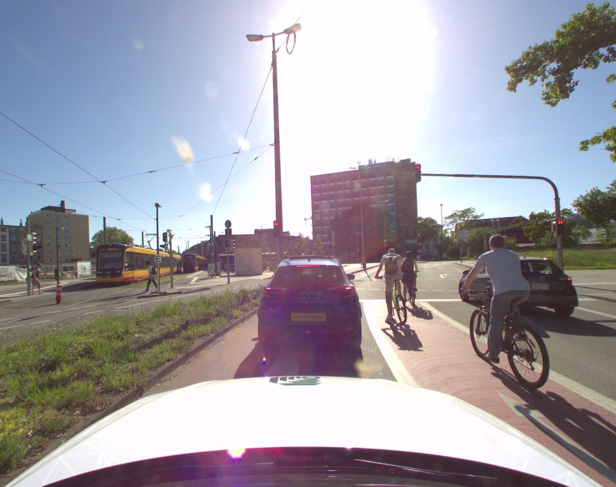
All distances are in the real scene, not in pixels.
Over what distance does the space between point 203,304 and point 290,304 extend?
15.3 feet

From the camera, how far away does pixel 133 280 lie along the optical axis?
25294mm

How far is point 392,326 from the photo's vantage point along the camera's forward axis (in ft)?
23.2

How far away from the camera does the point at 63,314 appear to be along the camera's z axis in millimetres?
9845

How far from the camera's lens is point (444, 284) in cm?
1657

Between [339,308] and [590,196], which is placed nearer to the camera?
[339,308]

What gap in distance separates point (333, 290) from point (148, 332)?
11.7 ft

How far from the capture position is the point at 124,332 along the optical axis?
17.9 feet

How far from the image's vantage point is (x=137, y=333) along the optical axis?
5.82 metres

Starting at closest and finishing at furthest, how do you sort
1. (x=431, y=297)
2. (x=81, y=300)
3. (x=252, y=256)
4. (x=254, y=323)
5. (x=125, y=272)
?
(x=254, y=323), (x=431, y=297), (x=81, y=300), (x=125, y=272), (x=252, y=256)

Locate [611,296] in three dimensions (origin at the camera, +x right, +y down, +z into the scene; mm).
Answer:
(9906, 1754, 10824)

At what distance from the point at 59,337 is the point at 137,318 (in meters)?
1.65

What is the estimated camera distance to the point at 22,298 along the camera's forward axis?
51.3ft

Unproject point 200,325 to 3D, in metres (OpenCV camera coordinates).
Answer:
(-2.31, 1.71, 6.34)

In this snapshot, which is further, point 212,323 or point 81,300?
point 81,300

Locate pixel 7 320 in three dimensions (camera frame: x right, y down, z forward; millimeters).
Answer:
(-9343, 2346, 8978)

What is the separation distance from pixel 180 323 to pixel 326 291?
136 inches

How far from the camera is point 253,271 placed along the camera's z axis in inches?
1270

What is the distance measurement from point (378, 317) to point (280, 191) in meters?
8.47

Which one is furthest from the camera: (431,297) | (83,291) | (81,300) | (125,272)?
(125,272)

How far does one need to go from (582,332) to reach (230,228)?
1961 cm

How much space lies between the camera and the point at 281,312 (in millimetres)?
5034

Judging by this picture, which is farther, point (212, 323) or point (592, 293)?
point (592, 293)
